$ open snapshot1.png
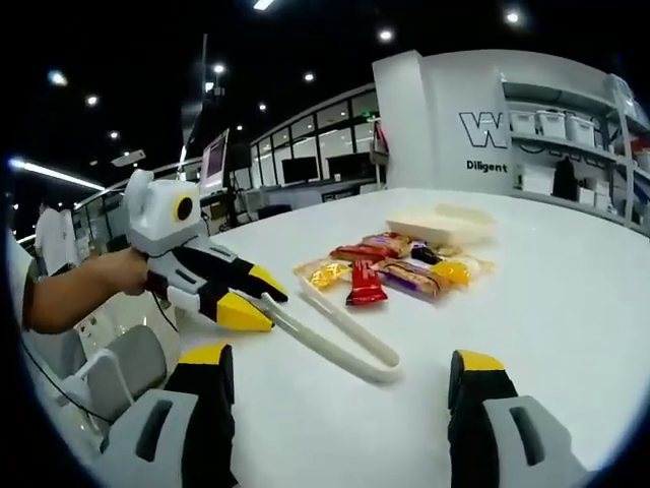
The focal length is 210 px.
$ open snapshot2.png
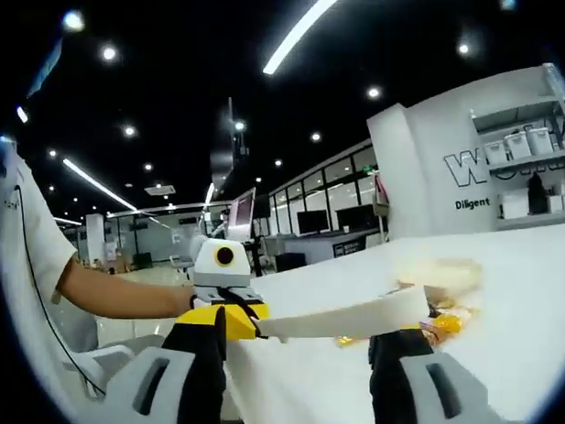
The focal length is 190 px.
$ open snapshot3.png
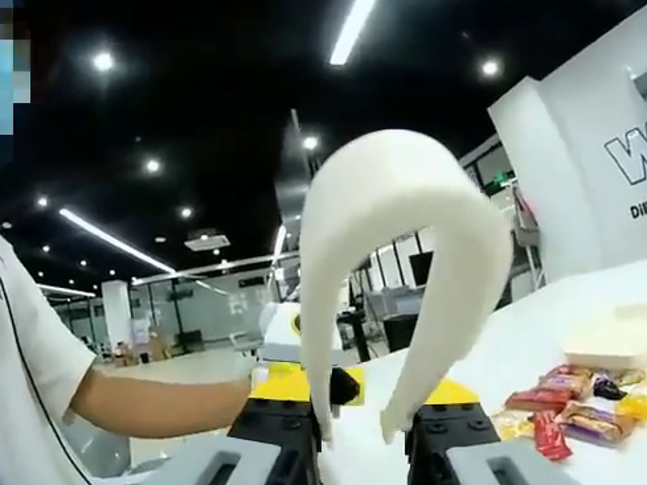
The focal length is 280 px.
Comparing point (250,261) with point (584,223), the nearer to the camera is point (584,223).
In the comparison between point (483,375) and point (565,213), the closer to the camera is point (483,375).
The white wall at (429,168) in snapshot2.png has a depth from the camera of 213.8 cm.
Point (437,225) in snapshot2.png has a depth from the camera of 206.1 cm.
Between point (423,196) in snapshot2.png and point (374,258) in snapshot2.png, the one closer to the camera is point (374,258) in snapshot2.png.
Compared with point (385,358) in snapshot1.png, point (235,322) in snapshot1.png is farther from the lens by 2.9 cm.
